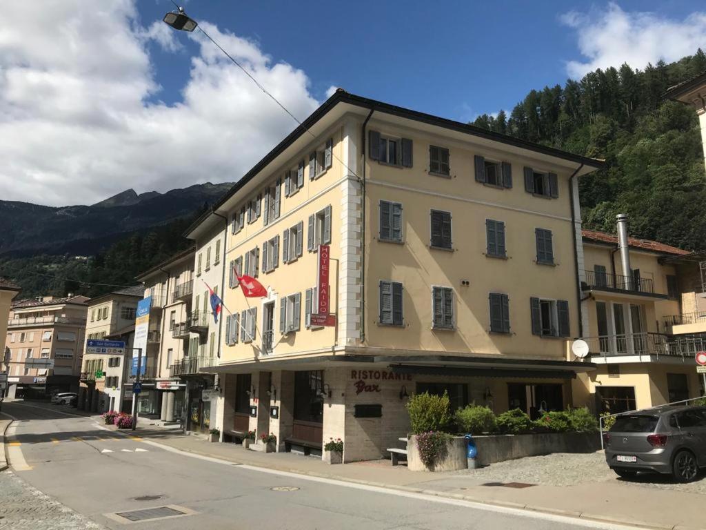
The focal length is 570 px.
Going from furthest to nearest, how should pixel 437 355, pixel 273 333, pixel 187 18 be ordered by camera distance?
pixel 273 333, pixel 437 355, pixel 187 18

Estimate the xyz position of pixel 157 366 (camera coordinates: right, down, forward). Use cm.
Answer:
(-1707, 882, 5000)

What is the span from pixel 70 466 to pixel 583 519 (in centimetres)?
1692

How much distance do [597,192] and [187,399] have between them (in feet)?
199

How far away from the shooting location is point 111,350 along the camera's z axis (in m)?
39.8

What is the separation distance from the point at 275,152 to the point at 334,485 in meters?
15.4

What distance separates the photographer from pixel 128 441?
31.0 meters

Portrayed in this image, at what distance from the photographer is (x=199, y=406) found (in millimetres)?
36375

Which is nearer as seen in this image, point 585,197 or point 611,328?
point 611,328

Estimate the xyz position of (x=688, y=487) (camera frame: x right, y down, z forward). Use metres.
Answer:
(7.00, 4.64, 11.95)

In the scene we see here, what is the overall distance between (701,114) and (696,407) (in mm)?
8237

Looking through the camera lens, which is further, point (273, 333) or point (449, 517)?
point (273, 333)

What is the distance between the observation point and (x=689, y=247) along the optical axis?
60312mm

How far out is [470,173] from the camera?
77.7ft

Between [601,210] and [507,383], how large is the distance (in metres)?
53.5

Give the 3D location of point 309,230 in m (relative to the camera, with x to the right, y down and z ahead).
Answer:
(-1.78, -1.41, 23.25)

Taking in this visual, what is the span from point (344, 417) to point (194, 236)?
2462 cm

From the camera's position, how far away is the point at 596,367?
905 inches

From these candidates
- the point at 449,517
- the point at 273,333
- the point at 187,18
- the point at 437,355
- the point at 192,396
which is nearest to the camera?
the point at 449,517

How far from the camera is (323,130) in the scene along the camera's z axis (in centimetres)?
2278

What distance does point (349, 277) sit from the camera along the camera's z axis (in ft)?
65.6

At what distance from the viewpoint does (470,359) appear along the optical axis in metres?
20.0

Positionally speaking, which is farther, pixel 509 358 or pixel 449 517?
pixel 509 358
